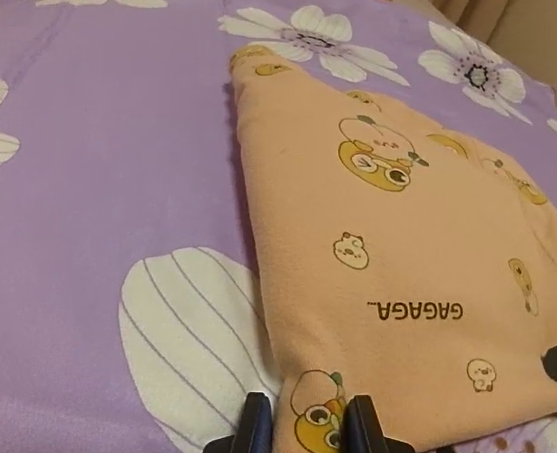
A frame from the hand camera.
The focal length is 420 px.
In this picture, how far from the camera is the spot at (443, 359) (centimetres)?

12.0

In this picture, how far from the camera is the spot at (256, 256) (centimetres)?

15.1

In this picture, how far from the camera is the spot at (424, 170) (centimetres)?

17.6

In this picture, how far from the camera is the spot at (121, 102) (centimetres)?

22.0

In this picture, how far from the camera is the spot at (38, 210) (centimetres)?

13.8

